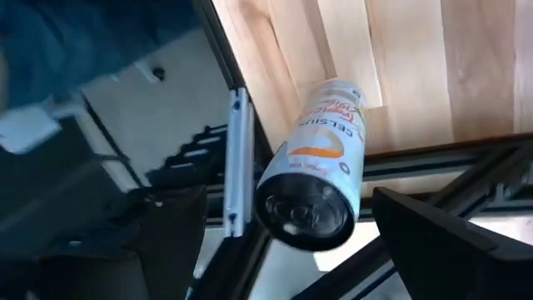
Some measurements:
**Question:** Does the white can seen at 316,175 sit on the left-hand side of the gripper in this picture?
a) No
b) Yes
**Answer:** a) No

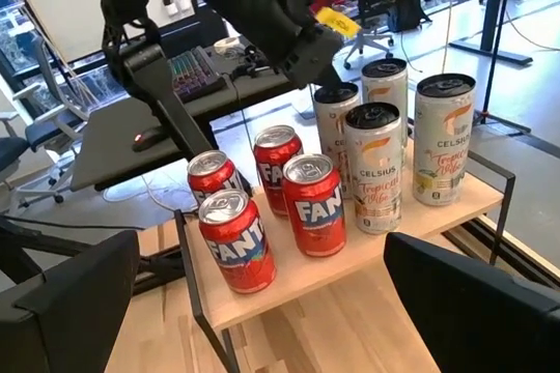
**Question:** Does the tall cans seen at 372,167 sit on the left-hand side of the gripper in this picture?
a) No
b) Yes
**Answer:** a) No

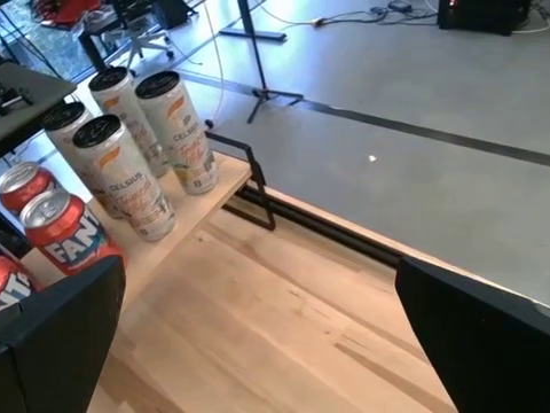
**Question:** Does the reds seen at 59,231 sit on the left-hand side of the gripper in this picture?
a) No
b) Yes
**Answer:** b) Yes

